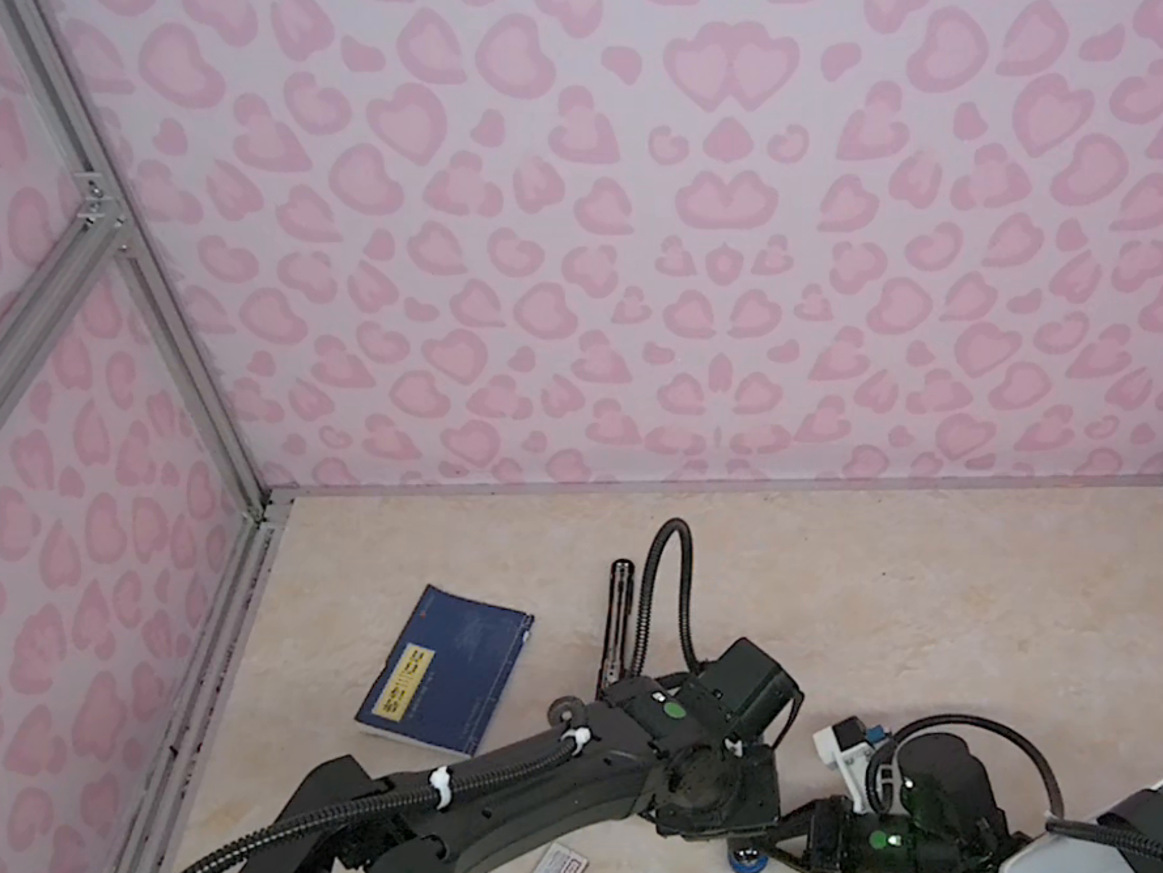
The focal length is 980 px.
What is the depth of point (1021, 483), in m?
1.254
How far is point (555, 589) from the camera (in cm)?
112.8
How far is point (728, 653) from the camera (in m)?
0.710
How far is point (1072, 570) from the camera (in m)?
1.157
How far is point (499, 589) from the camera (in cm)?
113.3
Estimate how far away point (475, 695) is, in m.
1.027
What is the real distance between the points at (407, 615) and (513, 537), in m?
0.172
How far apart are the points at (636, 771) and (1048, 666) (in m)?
0.641
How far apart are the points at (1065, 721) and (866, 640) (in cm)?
22.0
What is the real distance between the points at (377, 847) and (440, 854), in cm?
4.5
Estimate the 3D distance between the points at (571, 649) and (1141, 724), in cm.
61.1
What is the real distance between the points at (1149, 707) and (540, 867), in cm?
65.6
